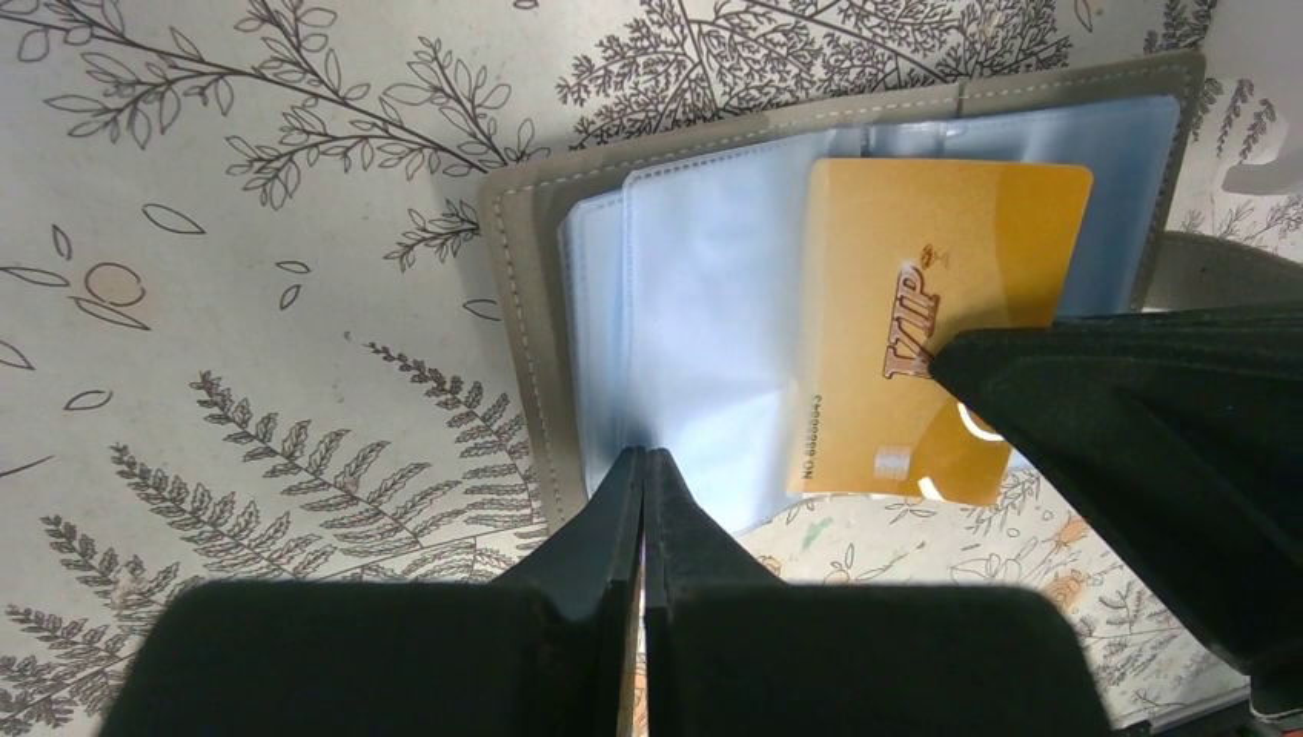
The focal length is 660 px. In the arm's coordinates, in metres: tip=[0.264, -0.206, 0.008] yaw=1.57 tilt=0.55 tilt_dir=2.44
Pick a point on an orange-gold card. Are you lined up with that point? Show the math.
Orange-gold card: at (938, 237)
Spot straight below the gripper: (636, 445)
Gap right in the picture ≈ 0.061 m
Gap up in the picture ≈ 0.048 m
Picture right, in the arm's axes = (cos(yaw), sin(yaw)) = (cos(1.57), sin(1.57)) = (0.001, 1.000)
Picture up, in the arm's axes = (-sin(yaw), cos(yaw)) = (-1.000, 0.001)
Move = gap right × picture right + gap up × picture up = 0.061 × (0.001, 1.000) + 0.048 × (-1.000, 0.001) = (-0.048, 0.061) m
Goal = tip + move = (0.264, -0.206) + (-0.048, 0.061) = (0.216, -0.145) m
Length of the move = √((-0.048)² + 0.061²) = 0.078 m
Lined up (within 0.02 m)? 0.078 ≥ 0.02, so no
